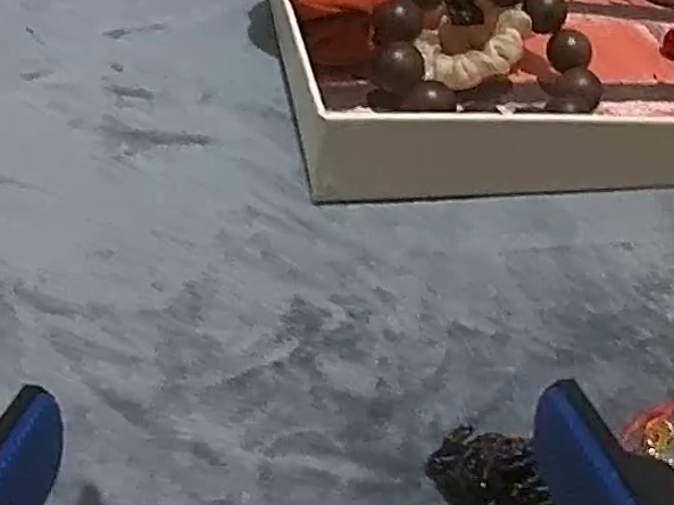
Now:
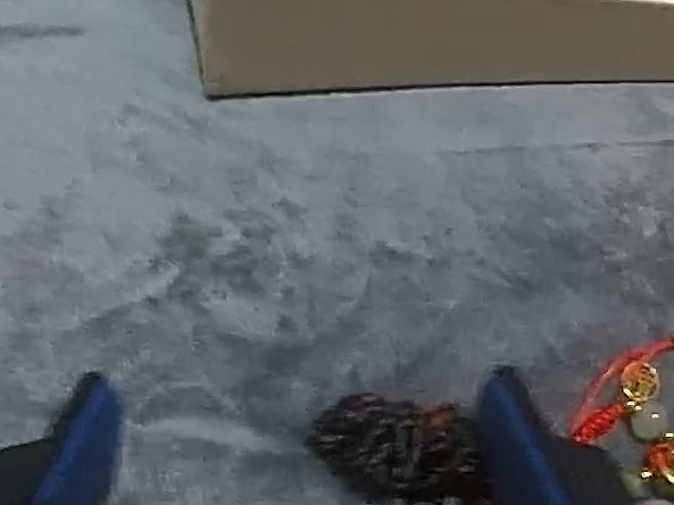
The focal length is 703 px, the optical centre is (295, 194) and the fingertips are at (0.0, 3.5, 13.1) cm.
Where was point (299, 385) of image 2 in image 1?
[393, 431]
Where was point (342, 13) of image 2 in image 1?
[428, 139]
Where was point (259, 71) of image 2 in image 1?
[360, 184]
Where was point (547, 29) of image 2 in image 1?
[593, 148]
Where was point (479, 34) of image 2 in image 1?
[536, 155]
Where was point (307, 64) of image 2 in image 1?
[398, 179]
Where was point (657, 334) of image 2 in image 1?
out of view
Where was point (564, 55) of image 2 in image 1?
[606, 167]
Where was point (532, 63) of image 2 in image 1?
[580, 175]
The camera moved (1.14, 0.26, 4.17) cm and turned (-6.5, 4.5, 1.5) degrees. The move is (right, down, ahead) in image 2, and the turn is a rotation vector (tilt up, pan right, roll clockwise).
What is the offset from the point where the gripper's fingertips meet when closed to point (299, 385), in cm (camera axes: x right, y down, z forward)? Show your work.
Same point in image 1: (393, 431)
Lens distortion: too large to triangulate
Depth by eye ≈ 13.2 cm
Right of the camera = (x - centre x) * depth / focal length = (299 - 295) * 13.2 / 703 = 0.1 cm
Down from the camera = (y - centre y) * depth / focal length = (385 - 194) * 13.2 / 703 = 3.6 cm
From the fingertips = (right, down, depth) - fingertips = (0.1, 3.6, 13.2) - (0.0, 3.5, 13.1) = (0.1, 0.1, 0.1) cm
Between the fingers? yes
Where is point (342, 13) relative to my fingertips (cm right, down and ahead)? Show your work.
Same point in image 1: (428, 139)
Lens distortion: too large to triangulate
Depth by eye ≈ 16.6 cm
Right of the camera = (x - centre x) * depth / focal length = (342 - 295) * 16.6 / 703 = 1.1 cm
Down from the camera = (y - centre y) * depth / focal length = (13 - 194) * 16.6 / 703 = -4.3 cm
From the fingertips = (right, down, depth) - fingertips = (1.1, -4.3, 16.6) - (0.0, 3.5, 13.1) = (1.1, -7.8, 3.5) cm
Between the fingers? no
